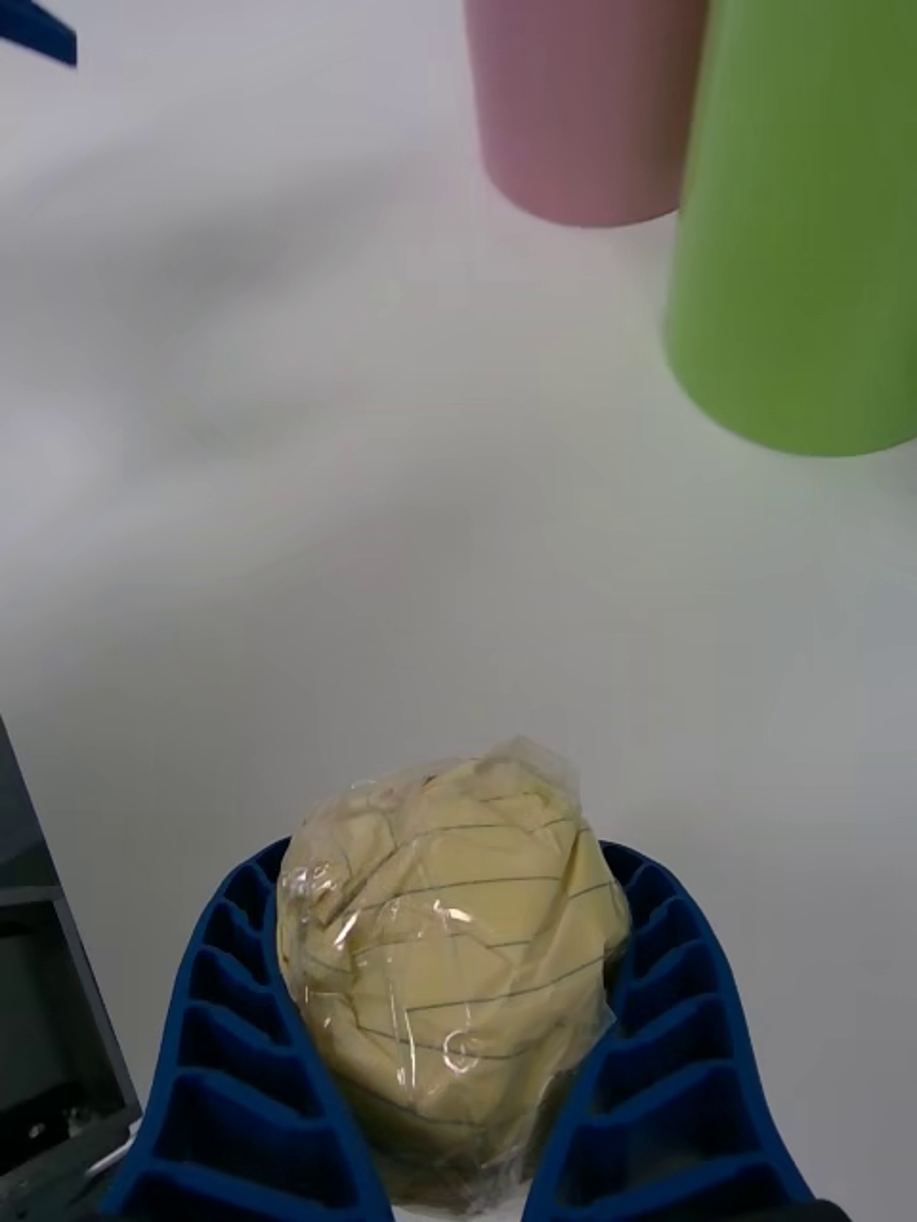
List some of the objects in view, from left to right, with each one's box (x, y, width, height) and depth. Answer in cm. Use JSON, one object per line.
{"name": "pink cup", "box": [466, 0, 241, 225], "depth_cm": 36.0}
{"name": "green cup", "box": [665, 0, 252, 454], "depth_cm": 28.8}

